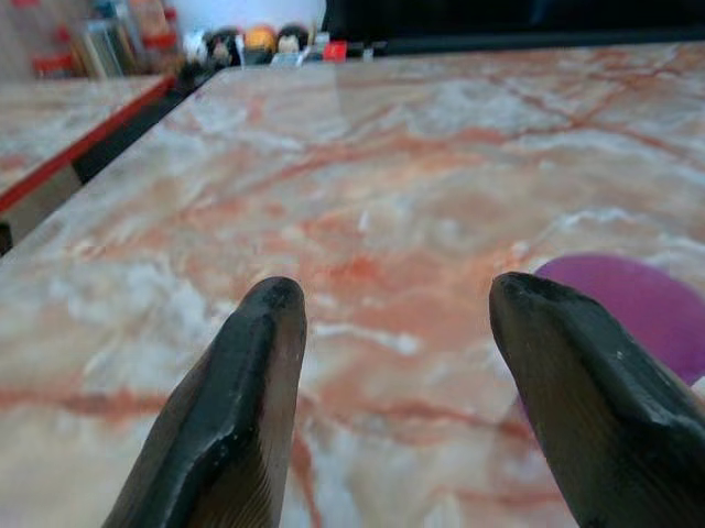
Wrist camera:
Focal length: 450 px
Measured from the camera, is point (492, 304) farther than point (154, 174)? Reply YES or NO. NO
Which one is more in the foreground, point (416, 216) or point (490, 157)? point (416, 216)
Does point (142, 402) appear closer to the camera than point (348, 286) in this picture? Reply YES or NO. YES
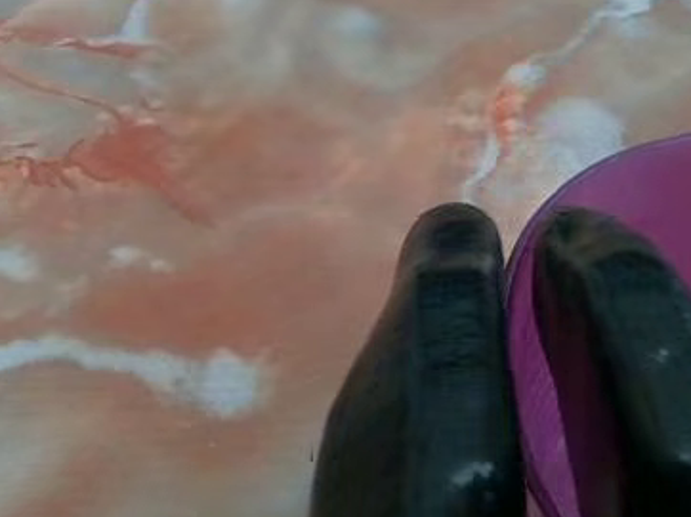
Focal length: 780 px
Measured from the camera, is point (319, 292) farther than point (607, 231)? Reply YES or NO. YES
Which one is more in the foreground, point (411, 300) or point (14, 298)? point (411, 300)
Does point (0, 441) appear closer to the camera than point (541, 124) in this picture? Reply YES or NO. YES
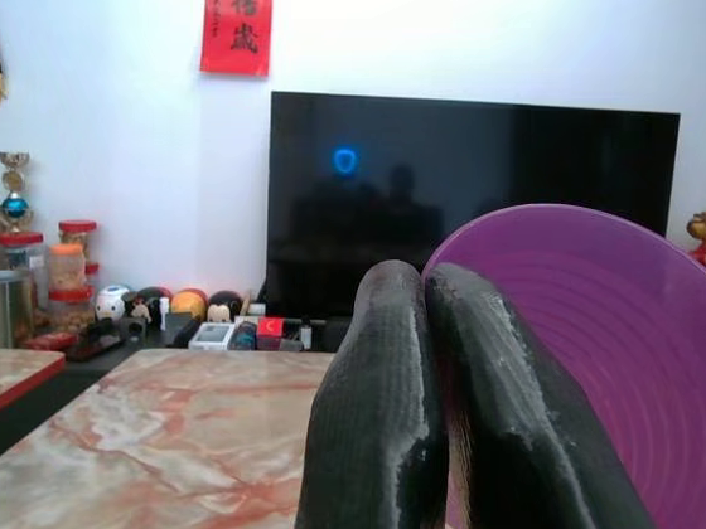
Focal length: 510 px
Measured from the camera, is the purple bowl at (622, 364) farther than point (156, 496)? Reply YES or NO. NO
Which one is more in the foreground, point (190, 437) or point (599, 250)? point (599, 250)
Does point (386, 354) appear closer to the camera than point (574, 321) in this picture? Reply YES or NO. YES
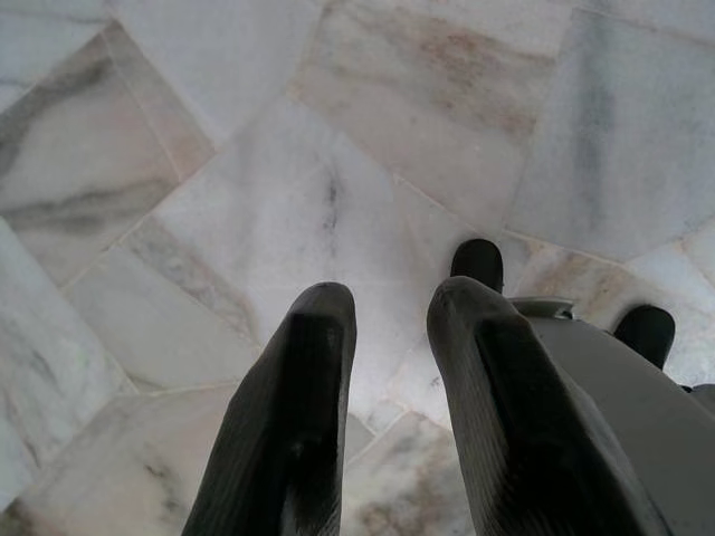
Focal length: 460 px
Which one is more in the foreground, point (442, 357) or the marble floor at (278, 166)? point (442, 357)
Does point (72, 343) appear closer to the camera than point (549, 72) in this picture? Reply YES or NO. NO
